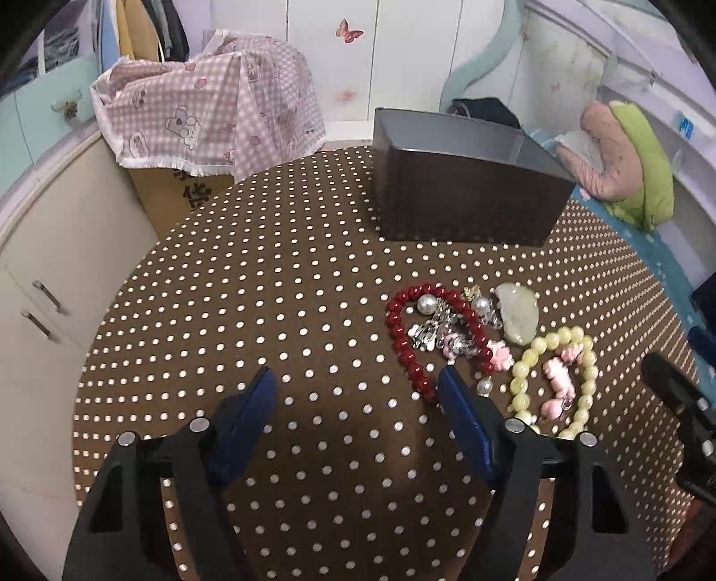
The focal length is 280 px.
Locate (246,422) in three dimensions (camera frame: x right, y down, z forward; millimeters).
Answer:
(-37, 40, 79)

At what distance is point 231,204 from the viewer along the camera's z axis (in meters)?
0.212

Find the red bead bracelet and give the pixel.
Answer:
(398, 340)

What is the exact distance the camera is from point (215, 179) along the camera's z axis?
0.655m

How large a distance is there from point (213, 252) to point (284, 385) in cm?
11.4

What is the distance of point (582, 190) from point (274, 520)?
1.506 m

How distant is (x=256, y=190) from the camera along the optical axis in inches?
8.84

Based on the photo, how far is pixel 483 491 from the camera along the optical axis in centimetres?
9.6

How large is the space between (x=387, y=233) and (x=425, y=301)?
6.2 cm

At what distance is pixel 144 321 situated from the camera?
0.142 metres

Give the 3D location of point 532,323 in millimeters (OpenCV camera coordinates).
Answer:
(103, 14, 142)

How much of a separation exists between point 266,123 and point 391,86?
86.5 cm

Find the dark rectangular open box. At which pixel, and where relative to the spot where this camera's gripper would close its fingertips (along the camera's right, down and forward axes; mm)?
[466, 197], offset (68, -100, 27)

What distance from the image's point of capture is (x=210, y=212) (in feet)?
0.679

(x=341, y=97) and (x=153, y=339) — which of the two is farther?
(x=341, y=97)

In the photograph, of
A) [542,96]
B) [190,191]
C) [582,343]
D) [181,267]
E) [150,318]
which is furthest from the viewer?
[542,96]

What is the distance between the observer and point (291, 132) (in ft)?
2.766

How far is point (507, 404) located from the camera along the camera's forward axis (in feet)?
0.399

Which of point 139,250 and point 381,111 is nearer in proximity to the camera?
point 381,111

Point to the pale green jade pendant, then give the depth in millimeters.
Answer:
(519, 315), 145 millimeters
